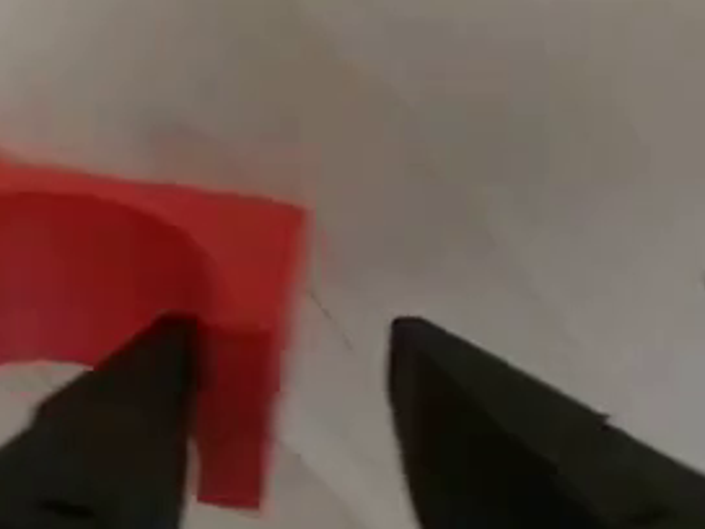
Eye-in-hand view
range to pixel (377,92) (centimeters):
10.7
pixel (555,260)-pixel (159,325) closer to camera:
pixel (159,325)
distance camera to pixel (263,24) (centimeters):
10.3
